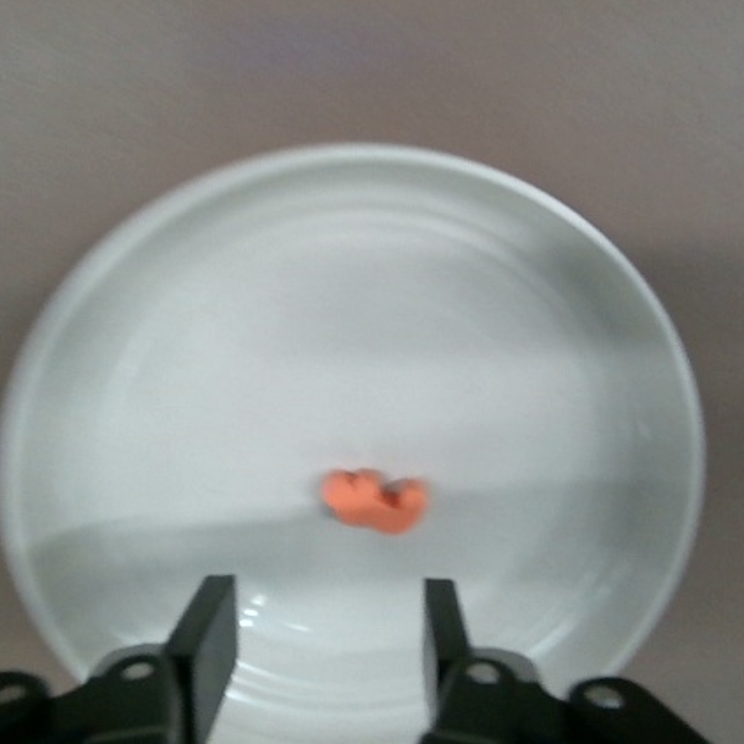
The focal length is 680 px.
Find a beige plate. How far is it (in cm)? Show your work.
Position in the image: (584, 315)
Opposite edges: (30, 616), (657, 298)
Apparent size = √((657 − 30)² + (616 − 298)²) = 703 px
Actual size ≈ 19.7 cm
Depth = focal length × actual size / apparent size = 680 × 19.7 / 703 = 19.1 cm
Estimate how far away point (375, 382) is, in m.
0.21
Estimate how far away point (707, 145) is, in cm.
20.0
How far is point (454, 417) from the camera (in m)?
0.21
